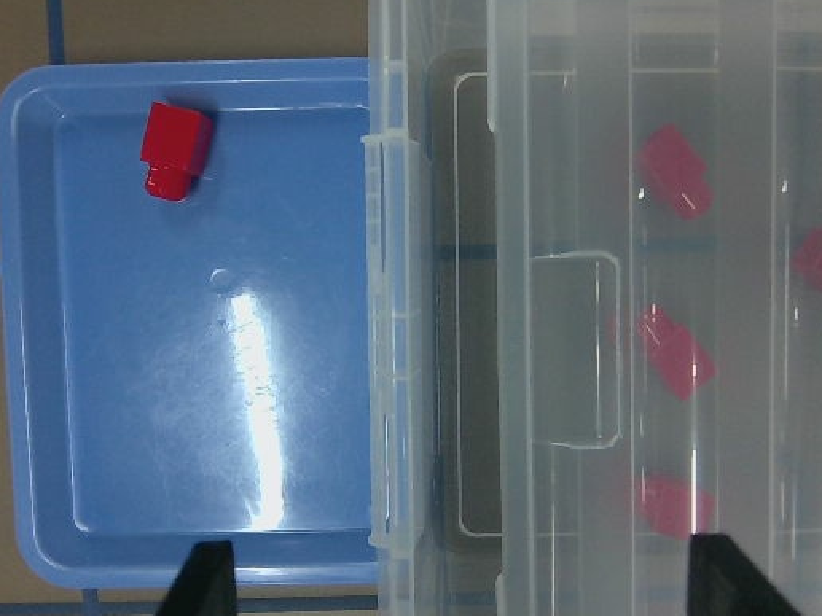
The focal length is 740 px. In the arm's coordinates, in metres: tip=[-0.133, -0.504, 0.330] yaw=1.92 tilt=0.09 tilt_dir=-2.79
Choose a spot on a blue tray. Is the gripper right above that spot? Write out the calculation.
Blue tray: pixel (172, 411)
Where the gripper would land: (423, 364)
Error right in the picture ~ -0.168 m
Error up in the picture ~ -0.030 m
Picture right, in the arm's axes = (cos(yaw), sin(yaw)) = (cos(1.92), sin(1.92)) = (-0.342, 0.940)
Picture up, in the arm's axes = (-sin(yaw), cos(yaw)) = (-0.940, -0.342)
Move = error right * picture right + error up * picture up = -0.168 * (-0.342, 0.940) + (-0.030) * (-0.940, -0.342) = (0.086, -0.148) m
New position = tip + move = (-0.133, -0.504) + (0.086, -0.148) = (-0.047, -0.652) m
Distance to move = sqrt(0.086**2 + (-0.148)**2) = 0.171 m
Lined up (within 0.02 m)? 0.171 >= 0.02, so no
